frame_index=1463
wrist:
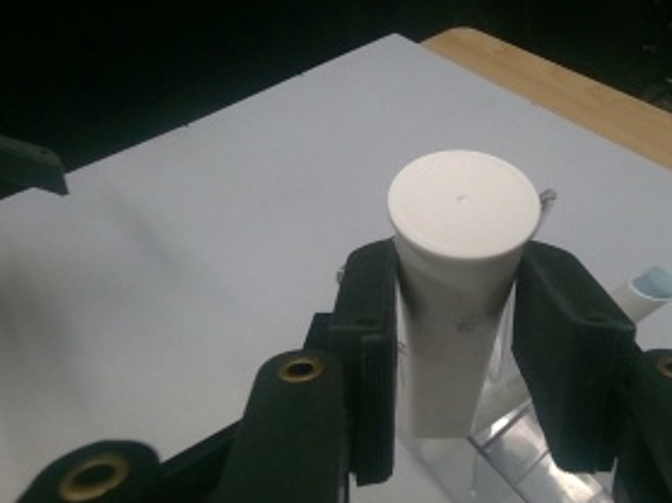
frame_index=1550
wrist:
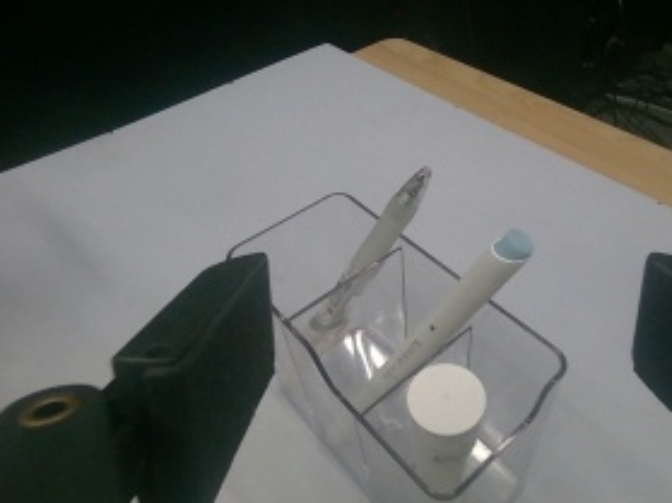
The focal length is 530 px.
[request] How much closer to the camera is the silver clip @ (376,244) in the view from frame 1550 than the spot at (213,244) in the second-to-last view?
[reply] 0.171 m
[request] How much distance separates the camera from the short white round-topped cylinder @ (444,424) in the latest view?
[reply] Approximately 0.167 m
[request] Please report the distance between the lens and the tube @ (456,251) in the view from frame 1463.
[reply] Approximately 0.079 m
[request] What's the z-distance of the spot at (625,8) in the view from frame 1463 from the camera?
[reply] Approximately 1.430 m
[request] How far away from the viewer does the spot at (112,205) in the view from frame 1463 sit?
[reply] Approximately 0.429 m
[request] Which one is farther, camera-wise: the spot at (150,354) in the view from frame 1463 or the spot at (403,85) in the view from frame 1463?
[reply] The spot at (403,85) in the view from frame 1463
